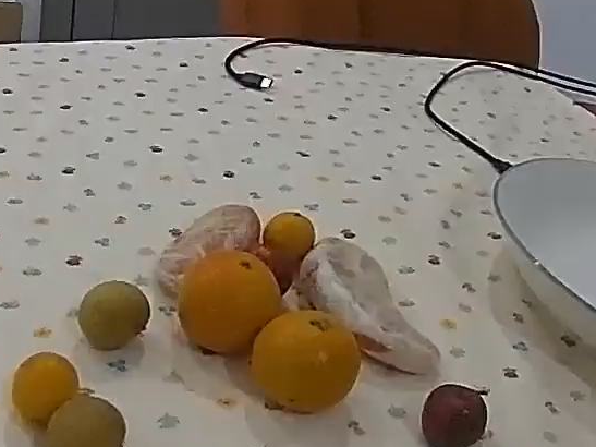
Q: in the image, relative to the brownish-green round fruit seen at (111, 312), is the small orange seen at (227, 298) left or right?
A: right
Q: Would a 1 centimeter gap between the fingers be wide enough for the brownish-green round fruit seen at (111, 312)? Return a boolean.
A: false
